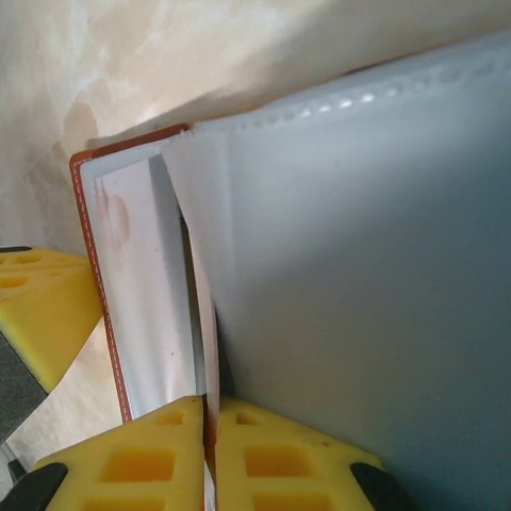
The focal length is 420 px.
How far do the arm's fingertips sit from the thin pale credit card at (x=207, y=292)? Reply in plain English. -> The gap from the gripper tips to the thin pale credit card at (x=207, y=292) is around 2.8 centimetres.
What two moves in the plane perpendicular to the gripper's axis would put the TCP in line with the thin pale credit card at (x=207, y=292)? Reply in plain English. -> The sideways and vertical offset from the gripper's axis to the thin pale credit card at (x=207, y=292) is 0.1 centimetres left and 2.5 centimetres up.
